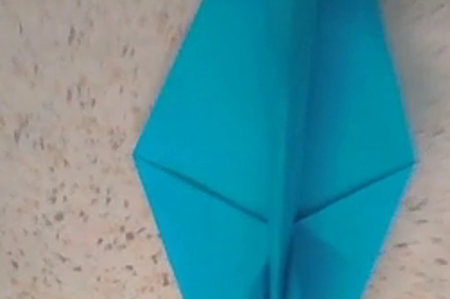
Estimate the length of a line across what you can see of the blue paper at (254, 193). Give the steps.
True size ~ 9.0 cm
Edge pixels: (136, 147), (381, 244)
Size in the image = sqrt((381 - 136)**2 + (244 - 147)**2) = 264 px
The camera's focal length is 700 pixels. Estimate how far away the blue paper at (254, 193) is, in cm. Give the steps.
Depth = focal length * true size / size in the image = 700 * 9.0 / 264 = 23.9 cm
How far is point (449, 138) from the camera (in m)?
0.241
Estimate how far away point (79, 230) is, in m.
0.268
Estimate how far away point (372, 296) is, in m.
0.245
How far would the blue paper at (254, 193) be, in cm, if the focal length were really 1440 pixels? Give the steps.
Depth = focal length * true size / size in the image = 1440 * 9.0 / 264 = 49.1 cm
